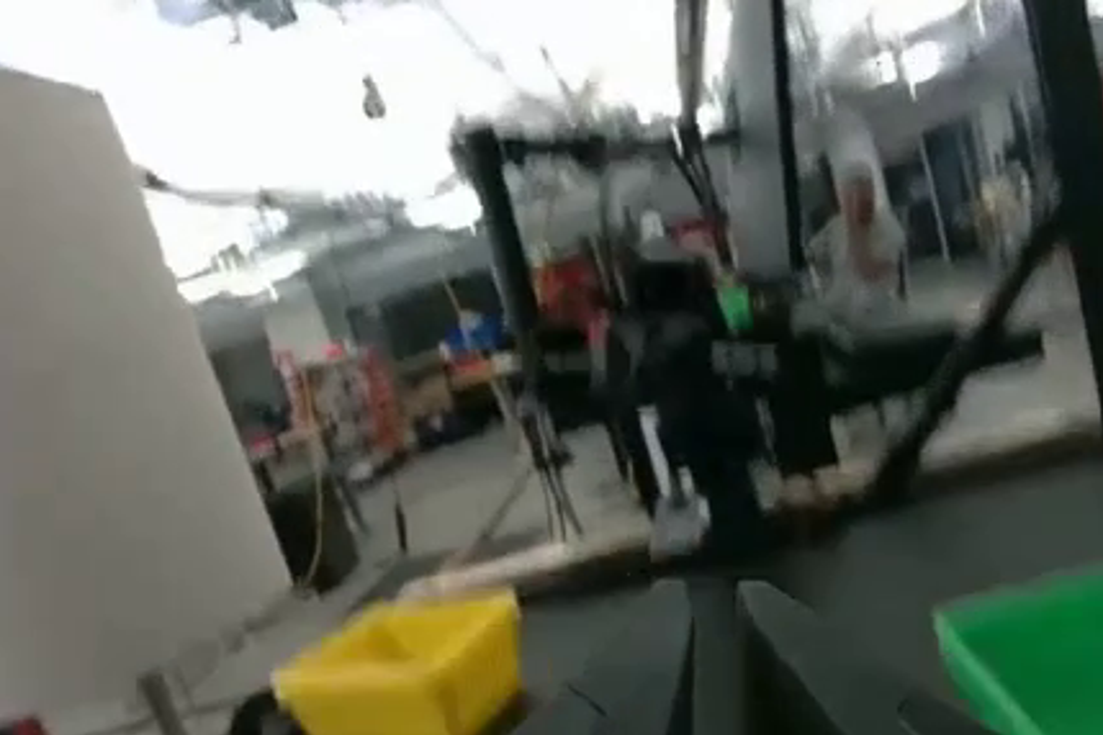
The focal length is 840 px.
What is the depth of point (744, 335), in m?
0.616
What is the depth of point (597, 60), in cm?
411.2
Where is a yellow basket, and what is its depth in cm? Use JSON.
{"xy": [392, 692], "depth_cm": 54.7}
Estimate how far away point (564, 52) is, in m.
4.115
